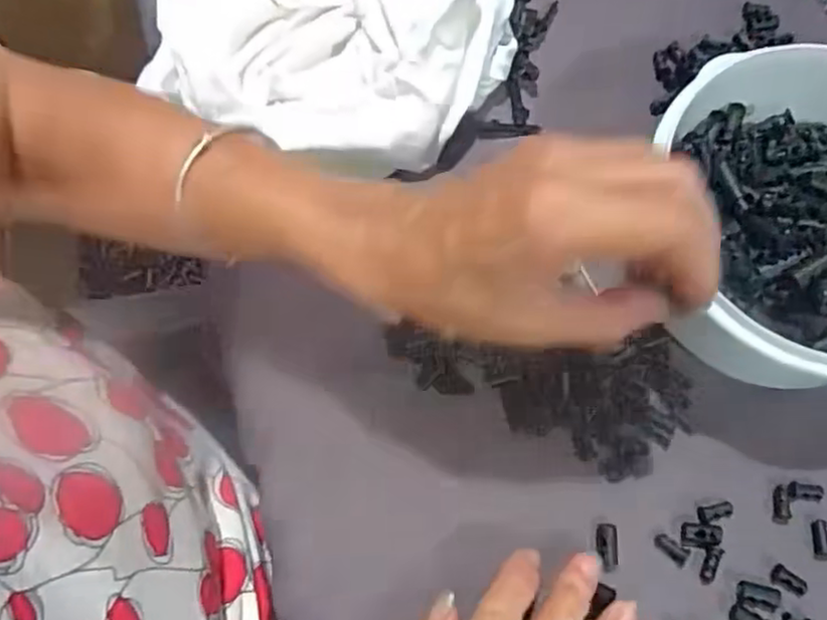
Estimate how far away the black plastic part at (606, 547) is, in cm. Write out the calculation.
Opposite edges: (605, 522), (607, 572)
Real span ≈ 2.4 cm
Span in pixels = √((607 - 605)² + (572 - 522)²) = 50 px
Focal length ≈ 660 px
Depth = focal length · real span / span in pixels = 660 · 2.4 / 50 = 31.7 cm
